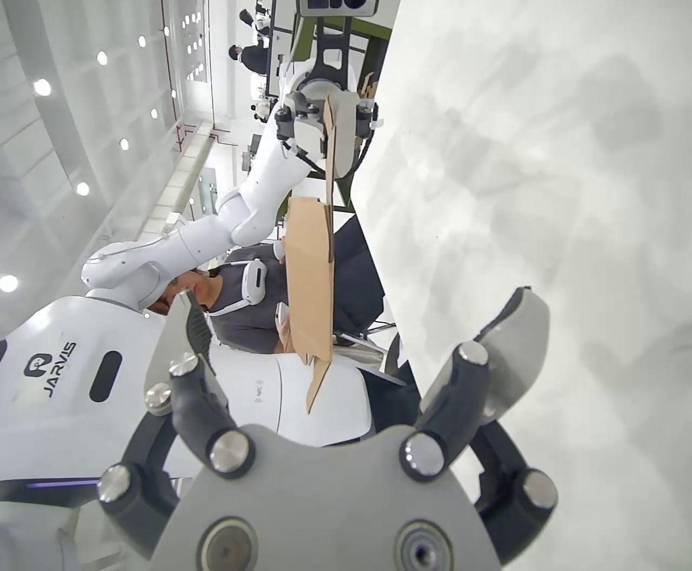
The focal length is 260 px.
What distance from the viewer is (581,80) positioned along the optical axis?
0.575 feet

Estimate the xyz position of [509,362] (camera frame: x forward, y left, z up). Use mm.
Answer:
(73, -49, -27)

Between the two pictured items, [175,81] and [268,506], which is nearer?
[268,506]

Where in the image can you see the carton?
[308,282]

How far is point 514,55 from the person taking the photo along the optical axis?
9.04 inches

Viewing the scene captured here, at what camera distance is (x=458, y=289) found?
0.312 metres

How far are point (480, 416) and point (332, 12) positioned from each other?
0.917 feet

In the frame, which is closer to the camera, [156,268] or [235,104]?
[156,268]

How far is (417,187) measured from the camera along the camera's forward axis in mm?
401

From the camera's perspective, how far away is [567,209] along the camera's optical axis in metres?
0.191

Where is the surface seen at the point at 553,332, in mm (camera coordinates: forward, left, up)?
(198, -172, -52)

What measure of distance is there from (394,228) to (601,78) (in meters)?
0.333

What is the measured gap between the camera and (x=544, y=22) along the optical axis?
198 millimetres

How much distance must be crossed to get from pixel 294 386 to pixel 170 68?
22.387 ft

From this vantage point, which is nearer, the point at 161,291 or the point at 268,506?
the point at 268,506

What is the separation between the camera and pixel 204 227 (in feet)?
1.691

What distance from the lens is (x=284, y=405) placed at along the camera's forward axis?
17.32 inches

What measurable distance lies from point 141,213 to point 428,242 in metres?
5.931
